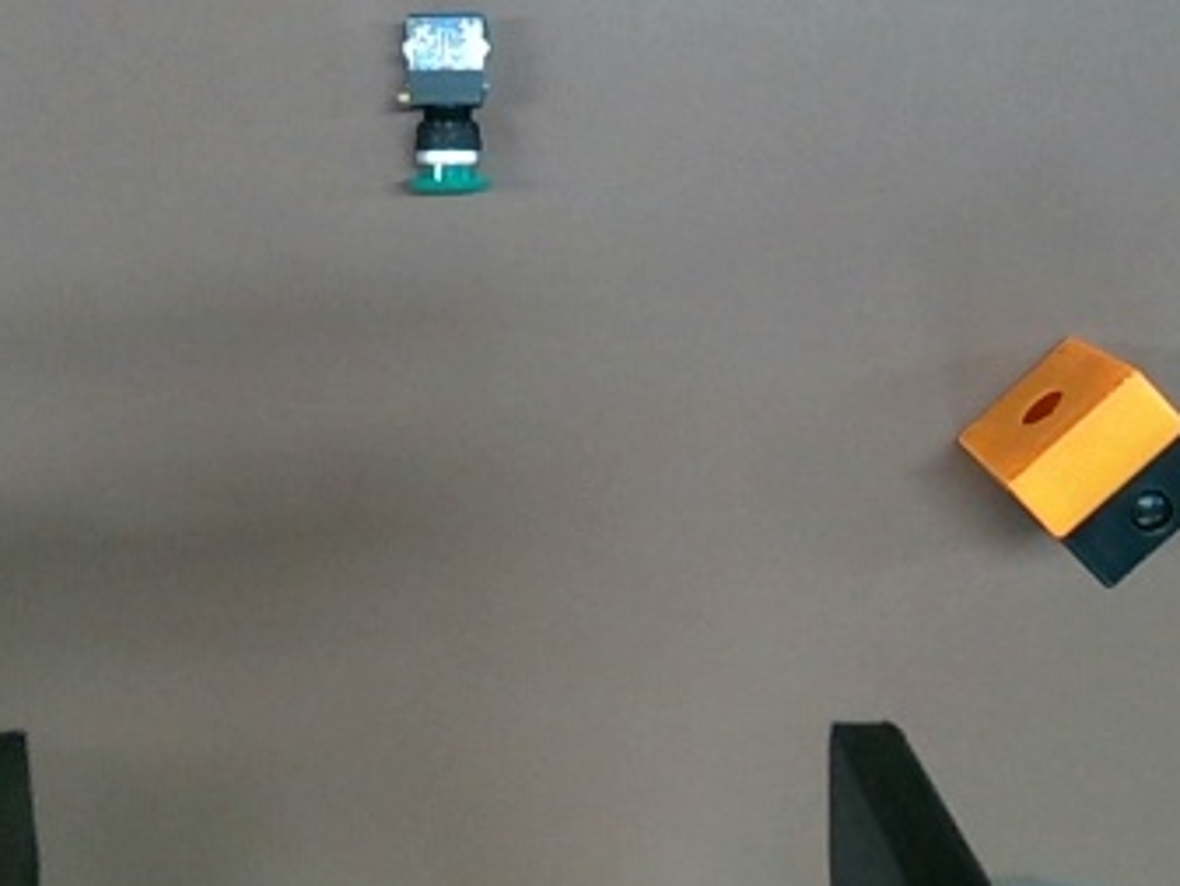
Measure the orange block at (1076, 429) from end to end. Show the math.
Physical span ~ 7.0 cm
Edges: (1014, 487), (1140, 371)
Span in the image = sqrt((1140 - 1014)**2 + (487 - 371)**2) = 171 px
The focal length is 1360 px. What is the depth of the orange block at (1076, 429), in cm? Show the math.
Distance from the camera = focal length * physical span / span in the image = 1360 * 7.0 / 171 = 55.7 cm
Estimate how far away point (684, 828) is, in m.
0.673
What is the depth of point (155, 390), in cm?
64.2
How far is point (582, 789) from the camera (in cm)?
67.0
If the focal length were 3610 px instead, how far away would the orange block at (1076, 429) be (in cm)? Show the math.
Distance from the camera = focal length * physical span / span in the image = 3610 * 7.0 / 171 = 147.8 cm
